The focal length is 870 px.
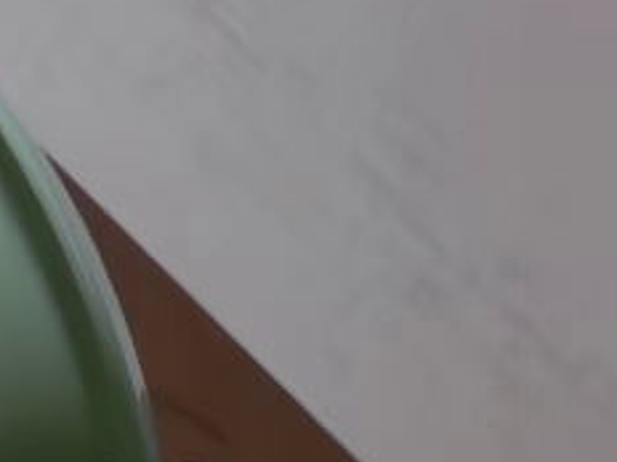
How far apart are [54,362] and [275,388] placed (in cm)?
43.9

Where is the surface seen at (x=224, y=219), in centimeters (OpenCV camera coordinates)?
(-5.0, -0.7, 50.0)

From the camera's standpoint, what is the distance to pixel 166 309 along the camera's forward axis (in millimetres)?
514

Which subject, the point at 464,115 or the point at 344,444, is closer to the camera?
the point at 464,115

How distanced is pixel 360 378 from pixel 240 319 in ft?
0.255

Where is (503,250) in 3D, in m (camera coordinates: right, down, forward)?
(0.096, 0.010, 0.465)

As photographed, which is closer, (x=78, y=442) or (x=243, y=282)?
(x=78, y=442)

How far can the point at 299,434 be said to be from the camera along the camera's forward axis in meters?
0.535

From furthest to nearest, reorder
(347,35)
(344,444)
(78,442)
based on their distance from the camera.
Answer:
1. (344,444)
2. (347,35)
3. (78,442)

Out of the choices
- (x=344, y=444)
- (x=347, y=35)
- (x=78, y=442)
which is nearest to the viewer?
(x=78, y=442)

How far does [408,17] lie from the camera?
426mm

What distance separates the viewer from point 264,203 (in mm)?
488

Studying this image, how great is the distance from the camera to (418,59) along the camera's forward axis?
0.434 metres

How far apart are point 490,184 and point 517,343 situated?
9.2cm

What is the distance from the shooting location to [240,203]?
1.612 ft

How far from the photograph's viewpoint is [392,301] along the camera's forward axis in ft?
1.620

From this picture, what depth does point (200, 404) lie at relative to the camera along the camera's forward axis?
49.0 cm

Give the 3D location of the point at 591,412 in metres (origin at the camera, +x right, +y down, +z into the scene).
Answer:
(0.145, 0.096, 0.493)

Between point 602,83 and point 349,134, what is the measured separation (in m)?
0.117

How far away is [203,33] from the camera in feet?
1.486

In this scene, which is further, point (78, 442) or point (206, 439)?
point (206, 439)

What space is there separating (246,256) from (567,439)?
0.657ft

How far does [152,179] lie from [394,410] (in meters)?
0.196
